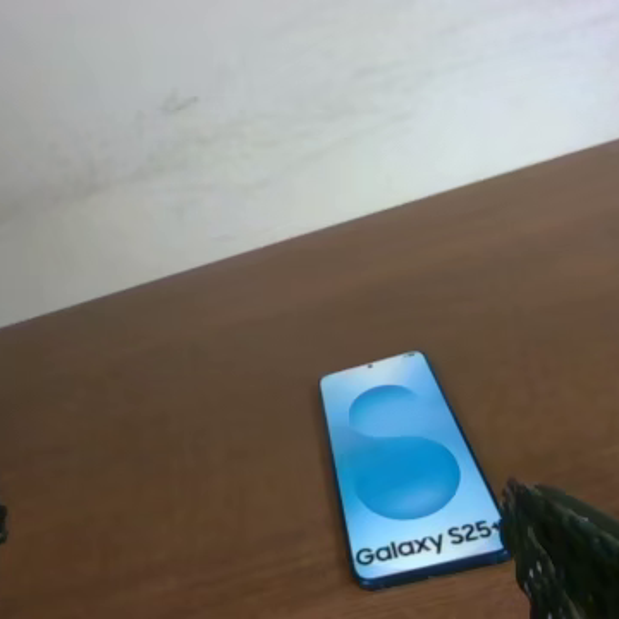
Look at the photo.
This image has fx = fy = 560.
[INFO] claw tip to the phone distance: 21.9 centimeters.
